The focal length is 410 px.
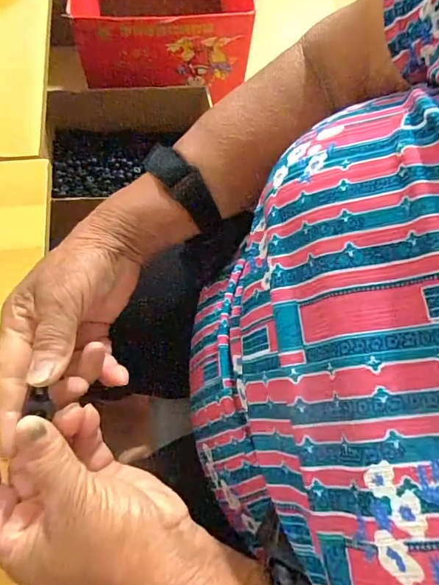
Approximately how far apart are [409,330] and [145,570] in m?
0.181

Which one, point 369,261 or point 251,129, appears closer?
point 369,261

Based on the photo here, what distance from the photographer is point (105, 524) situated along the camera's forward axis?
23.0cm

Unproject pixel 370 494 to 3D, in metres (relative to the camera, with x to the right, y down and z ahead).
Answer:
(0.057, 0.075, 0.167)

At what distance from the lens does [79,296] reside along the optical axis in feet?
0.852

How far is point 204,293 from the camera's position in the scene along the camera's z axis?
13.57 inches

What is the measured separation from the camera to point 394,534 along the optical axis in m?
0.162

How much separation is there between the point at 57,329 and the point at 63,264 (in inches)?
1.59

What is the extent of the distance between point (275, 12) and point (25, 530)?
1.648 meters

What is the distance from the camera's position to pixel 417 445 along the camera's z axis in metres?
0.160

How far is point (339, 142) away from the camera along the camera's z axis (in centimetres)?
20.0

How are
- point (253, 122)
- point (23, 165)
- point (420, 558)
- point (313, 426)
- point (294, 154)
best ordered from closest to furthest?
point (420, 558) < point (313, 426) < point (294, 154) < point (253, 122) < point (23, 165)

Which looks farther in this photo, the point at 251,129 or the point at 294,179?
the point at 251,129

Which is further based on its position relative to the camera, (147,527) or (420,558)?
(147,527)

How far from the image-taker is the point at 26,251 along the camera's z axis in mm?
385

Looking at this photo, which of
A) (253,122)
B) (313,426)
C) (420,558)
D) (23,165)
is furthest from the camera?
(23,165)

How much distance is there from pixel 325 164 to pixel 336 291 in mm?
65

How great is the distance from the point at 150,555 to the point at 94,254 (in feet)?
0.563

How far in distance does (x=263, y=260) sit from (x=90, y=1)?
106.8cm

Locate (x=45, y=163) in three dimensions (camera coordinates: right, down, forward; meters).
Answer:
(-0.184, -0.138, 0.418)

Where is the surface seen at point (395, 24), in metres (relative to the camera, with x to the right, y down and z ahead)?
(0.090, -0.137, 0.193)

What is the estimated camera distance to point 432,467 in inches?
6.14

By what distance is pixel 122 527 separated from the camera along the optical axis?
0.231 meters
